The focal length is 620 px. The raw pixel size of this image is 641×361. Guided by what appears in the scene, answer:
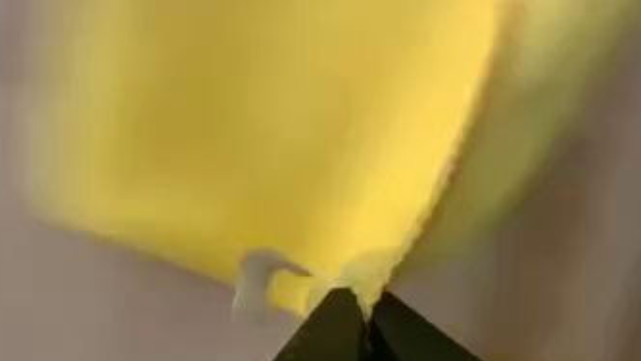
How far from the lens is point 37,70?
19.8 centimetres

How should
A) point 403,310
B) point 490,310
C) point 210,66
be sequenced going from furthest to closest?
1. point 490,310
2. point 210,66
3. point 403,310

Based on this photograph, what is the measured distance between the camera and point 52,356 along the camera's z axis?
0.664ft

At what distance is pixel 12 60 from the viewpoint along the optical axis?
19.7 cm

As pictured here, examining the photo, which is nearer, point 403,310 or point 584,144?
point 403,310

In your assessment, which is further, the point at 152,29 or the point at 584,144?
the point at 584,144

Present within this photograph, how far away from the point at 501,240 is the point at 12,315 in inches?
6.68

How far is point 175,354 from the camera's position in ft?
0.69

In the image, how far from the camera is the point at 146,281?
206 mm

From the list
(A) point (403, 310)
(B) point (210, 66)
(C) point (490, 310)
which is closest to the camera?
(A) point (403, 310)

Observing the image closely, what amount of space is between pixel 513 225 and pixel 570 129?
0.132 feet

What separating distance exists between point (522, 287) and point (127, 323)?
14.1 centimetres

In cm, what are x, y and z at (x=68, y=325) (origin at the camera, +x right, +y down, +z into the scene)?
(-8.4, 4.8, 20.3)

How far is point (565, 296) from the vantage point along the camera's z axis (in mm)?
230

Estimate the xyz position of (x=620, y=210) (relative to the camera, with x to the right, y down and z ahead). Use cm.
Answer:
(11.2, 1.1, 23.1)

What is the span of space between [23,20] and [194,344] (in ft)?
0.39

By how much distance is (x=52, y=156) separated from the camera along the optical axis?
19.8cm

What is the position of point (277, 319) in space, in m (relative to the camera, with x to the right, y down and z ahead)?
(-0.015, 0.048, 0.210)

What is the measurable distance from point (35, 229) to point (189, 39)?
0.261 ft

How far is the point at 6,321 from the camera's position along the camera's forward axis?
0.655 ft

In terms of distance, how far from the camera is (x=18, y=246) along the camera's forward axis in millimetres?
199
